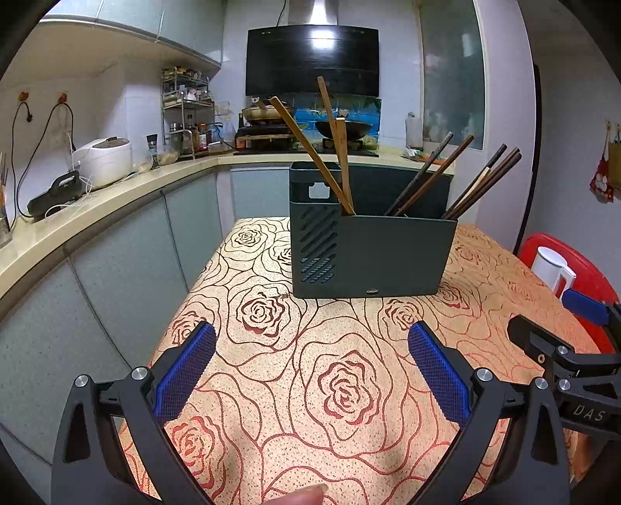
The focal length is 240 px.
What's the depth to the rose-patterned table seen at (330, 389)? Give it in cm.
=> 19.3 centimetres
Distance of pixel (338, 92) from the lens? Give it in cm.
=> 121.3 centimetres
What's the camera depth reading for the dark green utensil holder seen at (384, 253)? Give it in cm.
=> 27.5 centimetres
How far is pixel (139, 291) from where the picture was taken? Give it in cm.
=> 58.1 centimetres
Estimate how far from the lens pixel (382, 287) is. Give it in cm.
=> 30.1 centimetres
